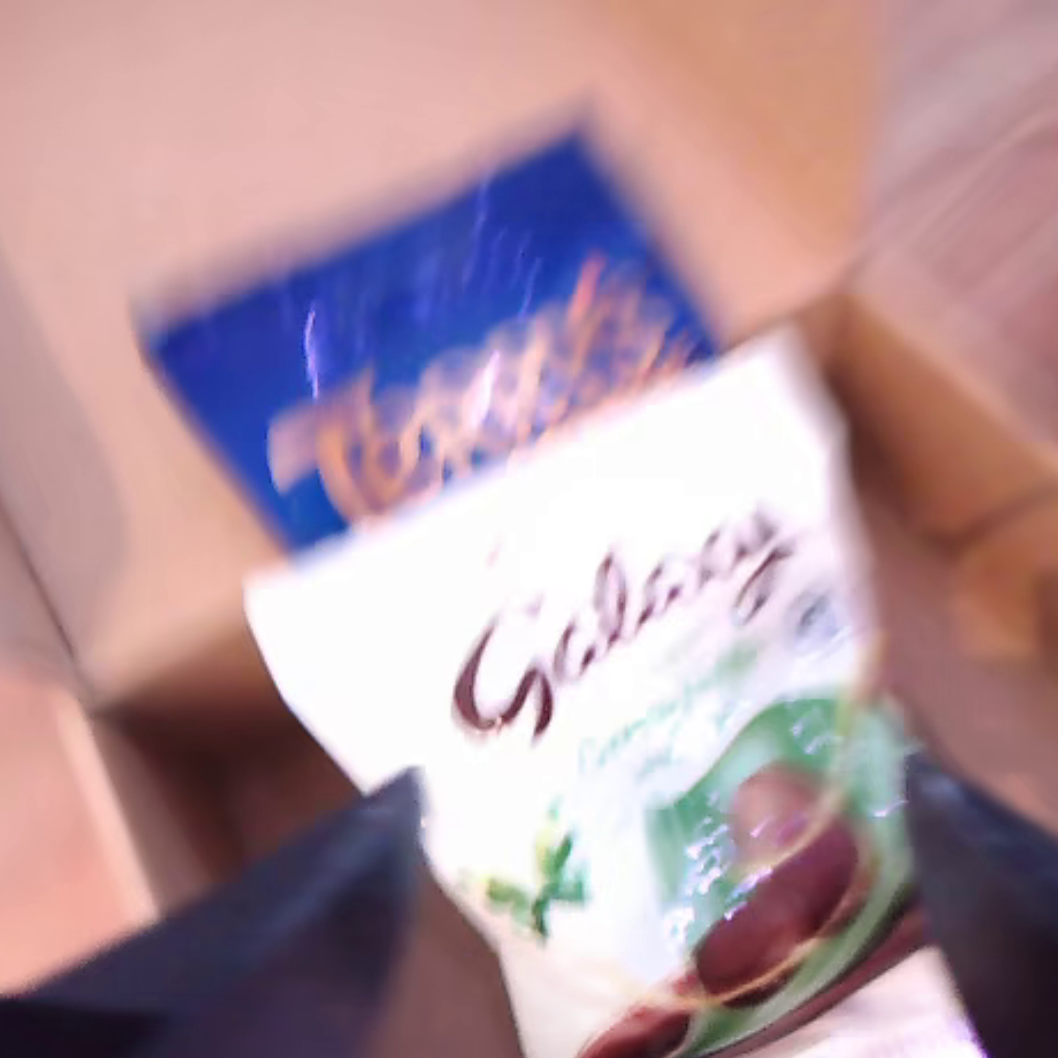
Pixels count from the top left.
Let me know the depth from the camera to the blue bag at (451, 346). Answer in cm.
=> 21.6 cm
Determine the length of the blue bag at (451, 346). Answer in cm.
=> 10.4 cm
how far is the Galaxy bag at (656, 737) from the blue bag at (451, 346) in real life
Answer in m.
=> 0.091 m
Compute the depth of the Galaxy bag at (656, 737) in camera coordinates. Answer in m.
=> 0.202 m
